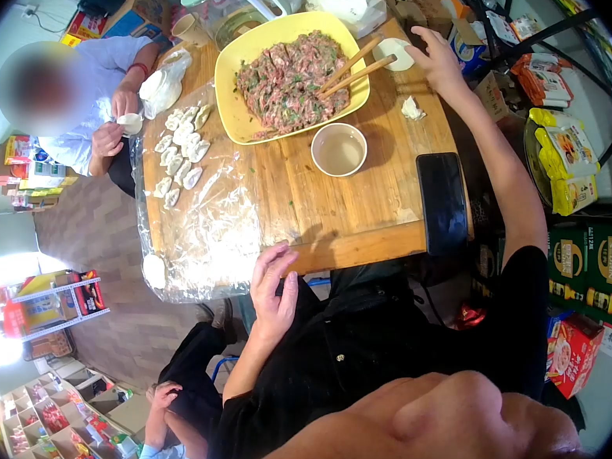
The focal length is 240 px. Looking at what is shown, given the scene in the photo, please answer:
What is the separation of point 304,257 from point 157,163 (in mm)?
425

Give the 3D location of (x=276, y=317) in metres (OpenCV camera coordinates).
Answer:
(-0.042, 0.126, 0.326)

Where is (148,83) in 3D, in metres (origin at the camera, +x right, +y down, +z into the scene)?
(-0.378, -0.358, 0.409)

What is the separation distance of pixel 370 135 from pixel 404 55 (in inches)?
7.36

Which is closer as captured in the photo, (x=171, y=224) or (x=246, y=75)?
(x=246, y=75)

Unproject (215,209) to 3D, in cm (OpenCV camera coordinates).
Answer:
(-17.4, -3.9, 44.1)

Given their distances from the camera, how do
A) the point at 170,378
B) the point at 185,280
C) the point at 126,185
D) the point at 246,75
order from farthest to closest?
1. the point at 170,378
2. the point at 126,185
3. the point at 185,280
4. the point at 246,75

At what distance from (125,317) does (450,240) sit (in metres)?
2.165

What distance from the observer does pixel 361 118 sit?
0.375 m

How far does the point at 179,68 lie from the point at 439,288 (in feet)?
3.943

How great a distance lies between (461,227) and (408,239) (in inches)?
3.79

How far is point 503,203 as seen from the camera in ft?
0.907

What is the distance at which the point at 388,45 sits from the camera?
329 mm

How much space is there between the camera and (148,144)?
0.492 metres

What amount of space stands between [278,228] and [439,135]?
0.328m

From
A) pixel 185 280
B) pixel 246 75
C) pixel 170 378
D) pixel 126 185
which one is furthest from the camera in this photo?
pixel 170 378

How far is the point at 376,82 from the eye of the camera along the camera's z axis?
1.185 ft

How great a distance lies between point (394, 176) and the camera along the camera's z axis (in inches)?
14.55

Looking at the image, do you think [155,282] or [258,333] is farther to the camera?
[155,282]

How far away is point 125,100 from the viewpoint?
0.404 meters

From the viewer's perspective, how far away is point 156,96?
0.411 metres

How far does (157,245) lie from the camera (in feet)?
1.609

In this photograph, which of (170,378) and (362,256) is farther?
(170,378)
